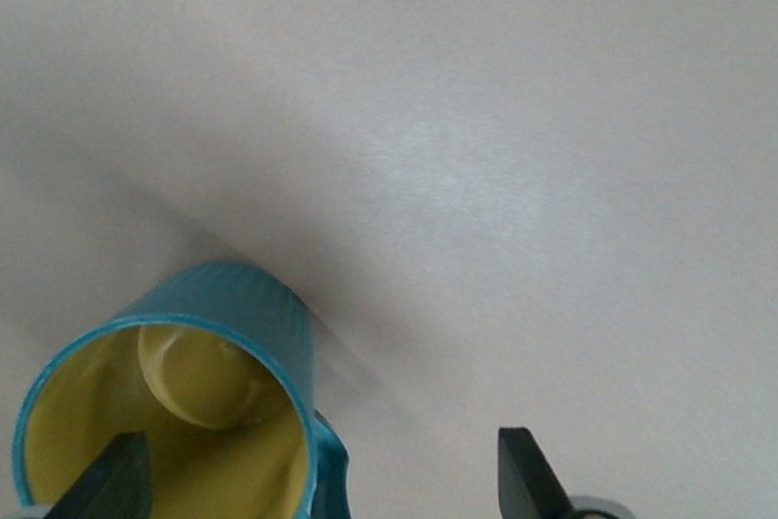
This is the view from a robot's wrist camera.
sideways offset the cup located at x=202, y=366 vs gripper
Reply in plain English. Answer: I need to move sideways to line up with the cup located at x=202, y=366, and the move is 5.4 cm left.
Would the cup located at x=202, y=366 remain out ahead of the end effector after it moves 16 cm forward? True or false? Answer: False.
